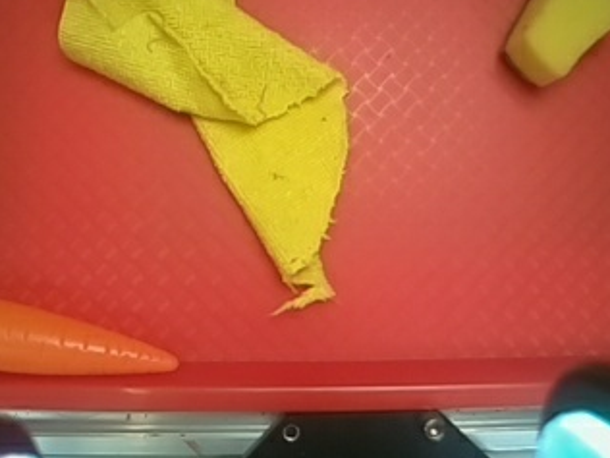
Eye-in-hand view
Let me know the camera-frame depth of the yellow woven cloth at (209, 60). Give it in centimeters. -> 27.7 cm.
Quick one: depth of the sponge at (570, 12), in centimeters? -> 27.5 cm.
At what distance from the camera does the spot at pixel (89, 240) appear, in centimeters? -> 28.8 cm.
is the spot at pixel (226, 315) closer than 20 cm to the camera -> Nope.
